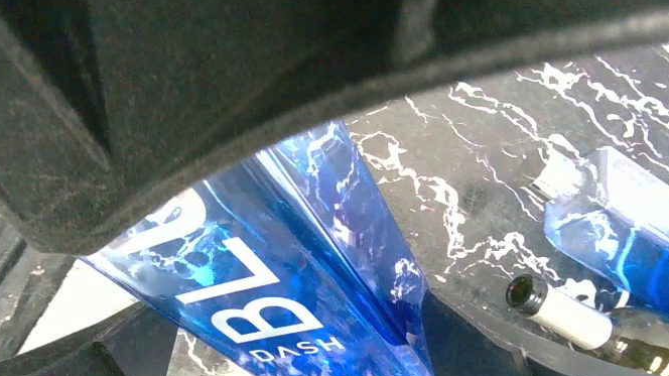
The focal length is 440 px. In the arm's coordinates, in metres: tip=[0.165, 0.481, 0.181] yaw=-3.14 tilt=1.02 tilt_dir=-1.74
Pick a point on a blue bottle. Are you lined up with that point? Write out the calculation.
Blue bottle: pixel (624, 224)
Spot straight below the gripper: (300, 297)
Error right in the picture ~ 0.240 m
Error up in the picture ~ 0.046 m
Picture right, in the arm's axes = (cos(yaw), sin(yaw)) = (cos(-3.14), sin(-3.14)) = (-1.000, -0.002)
Picture up, in the arm's axes = (-sin(yaw), cos(yaw)) = (0.002, -1.000)
Move = error right * picture right + error up * picture up = 0.240 * (-1.000, -0.002) + 0.046 * (0.002, -1.000) = (-0.240, -0.046) m
Target = tip + move = (0.165, 0.481) + (-0.240, -0.046) = (-0.075, 0.435) m
Length of the move = sqrt((-0.240)**2 + (-0.046)**2) = 0.244 m
Lined up (within 0.02 m)? 0.244 >= 0.02, so no
